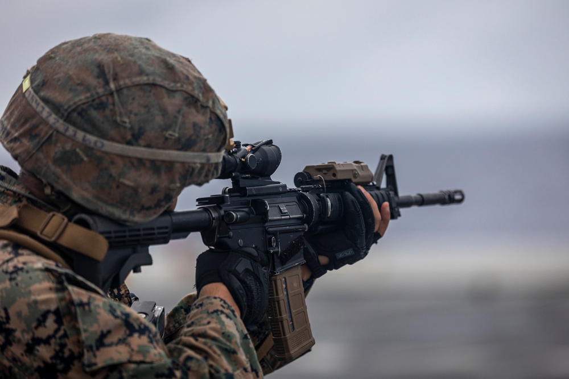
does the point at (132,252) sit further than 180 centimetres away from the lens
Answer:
no
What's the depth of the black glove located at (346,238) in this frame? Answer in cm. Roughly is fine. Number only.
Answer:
142
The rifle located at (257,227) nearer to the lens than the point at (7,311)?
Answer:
no
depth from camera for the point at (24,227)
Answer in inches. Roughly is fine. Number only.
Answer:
37
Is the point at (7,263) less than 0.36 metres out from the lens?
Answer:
no
